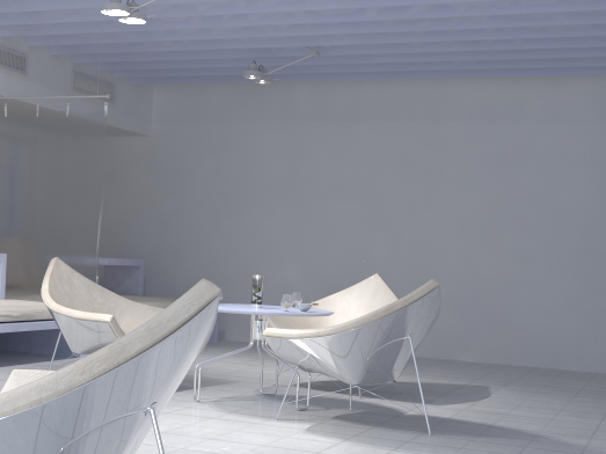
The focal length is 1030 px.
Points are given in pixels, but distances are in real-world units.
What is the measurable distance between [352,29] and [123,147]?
386 cm

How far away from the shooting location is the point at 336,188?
384 inches

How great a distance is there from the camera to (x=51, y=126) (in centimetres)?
782

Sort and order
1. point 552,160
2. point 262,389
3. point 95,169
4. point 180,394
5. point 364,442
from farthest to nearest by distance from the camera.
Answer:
point 552,160, point 95,169, point 262,389, point 180,394, point 364,442

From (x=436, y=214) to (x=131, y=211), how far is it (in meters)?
3.16

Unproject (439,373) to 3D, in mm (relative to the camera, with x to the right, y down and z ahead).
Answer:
(1059, 1139, 7991)

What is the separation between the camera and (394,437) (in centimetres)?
485

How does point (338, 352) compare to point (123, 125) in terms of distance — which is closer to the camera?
point (338, 352)

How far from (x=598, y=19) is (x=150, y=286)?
5.30 metres

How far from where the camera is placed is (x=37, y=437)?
1962 mm

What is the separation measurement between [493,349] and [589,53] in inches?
107

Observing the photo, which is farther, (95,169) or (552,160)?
(552,160)

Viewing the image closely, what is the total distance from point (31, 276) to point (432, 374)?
10.4 feet

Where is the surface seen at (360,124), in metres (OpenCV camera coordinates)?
(0.53, -0.95, 9.70)

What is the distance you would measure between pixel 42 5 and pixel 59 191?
4.69ft

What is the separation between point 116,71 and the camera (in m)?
9.71

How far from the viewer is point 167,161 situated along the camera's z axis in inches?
408

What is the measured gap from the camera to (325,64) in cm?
864

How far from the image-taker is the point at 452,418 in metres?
5.58

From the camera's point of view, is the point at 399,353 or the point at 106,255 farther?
the point at 106,255

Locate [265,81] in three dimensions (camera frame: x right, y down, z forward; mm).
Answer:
(-302, -1167, 8359)

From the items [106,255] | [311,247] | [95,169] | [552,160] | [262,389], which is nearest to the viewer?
[262,389]

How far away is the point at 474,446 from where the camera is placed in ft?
15.5
